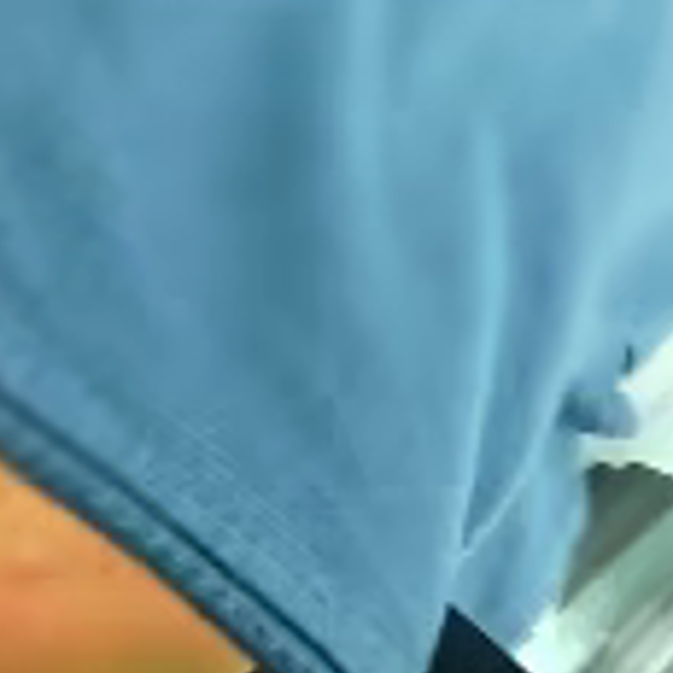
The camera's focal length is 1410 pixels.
- Camera distance of the spot at (553,646)?
- roughly 20.0 in
- From this vantage point, how far off is the spot at (617,617)?
- roughly 22.0 in
- If I'm looking through this camera, how far away is the spot at (658,482)?
- roughly 21.8 in
